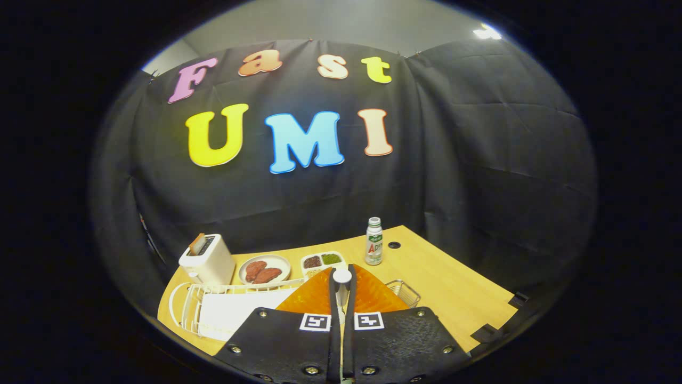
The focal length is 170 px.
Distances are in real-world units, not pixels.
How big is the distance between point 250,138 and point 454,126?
3.293 feet

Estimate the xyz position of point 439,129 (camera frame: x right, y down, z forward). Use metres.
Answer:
(0.532, -0.446, 0.805)

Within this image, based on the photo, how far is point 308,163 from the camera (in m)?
0.752

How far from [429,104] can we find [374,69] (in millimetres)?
413

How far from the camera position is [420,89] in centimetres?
81.1

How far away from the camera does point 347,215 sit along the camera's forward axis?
87.3cm

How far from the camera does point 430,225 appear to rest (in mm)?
984

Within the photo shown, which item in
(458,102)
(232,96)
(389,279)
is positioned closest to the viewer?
(389,279)

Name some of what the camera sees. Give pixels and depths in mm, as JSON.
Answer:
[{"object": "upright bottle", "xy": [373, 241], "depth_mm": 515}, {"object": "white divided tray", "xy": [323, 261], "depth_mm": 574}, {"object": "wooden table", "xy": [453, 293], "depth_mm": 341}, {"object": "white toaster", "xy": [207, 260], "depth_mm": 357}, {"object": "small dish", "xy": [265, 270], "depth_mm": 524}]

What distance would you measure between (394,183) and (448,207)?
35.4cm

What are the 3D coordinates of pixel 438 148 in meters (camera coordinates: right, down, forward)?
(0.525, -0.330, 0.849)

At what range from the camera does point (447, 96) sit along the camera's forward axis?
26.75 inches

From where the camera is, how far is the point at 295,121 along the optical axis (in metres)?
0.690

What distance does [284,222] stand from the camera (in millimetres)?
756

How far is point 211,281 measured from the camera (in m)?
0.344

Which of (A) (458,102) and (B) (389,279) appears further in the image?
(A) (458,102)

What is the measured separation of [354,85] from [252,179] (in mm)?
750

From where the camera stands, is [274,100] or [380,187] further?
[380,187]
